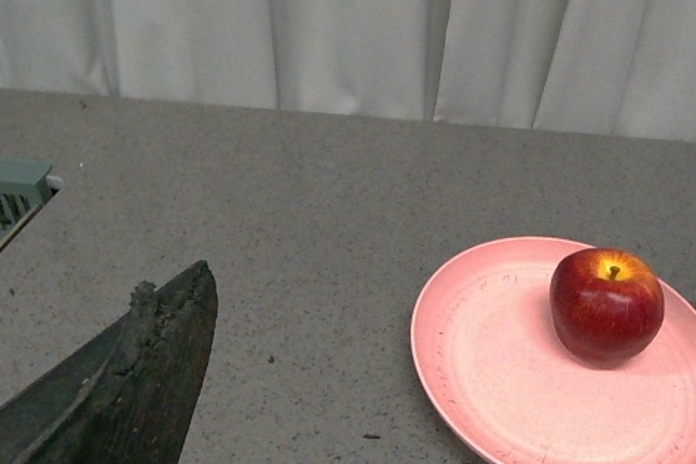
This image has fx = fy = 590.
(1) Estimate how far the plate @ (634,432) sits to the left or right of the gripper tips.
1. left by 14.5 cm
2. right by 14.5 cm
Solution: 2. right by 14.5 cm
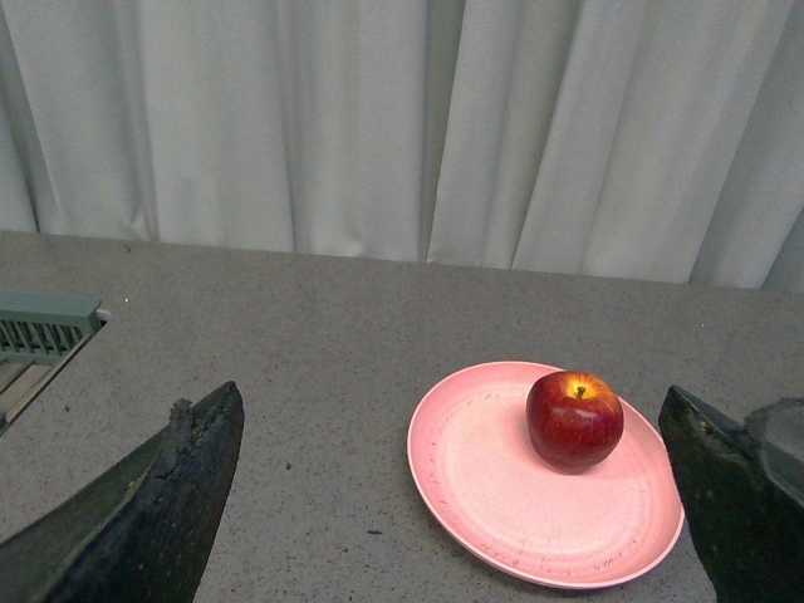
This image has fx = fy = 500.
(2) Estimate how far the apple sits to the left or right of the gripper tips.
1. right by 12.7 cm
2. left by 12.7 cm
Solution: 1. right by 12.7 cm
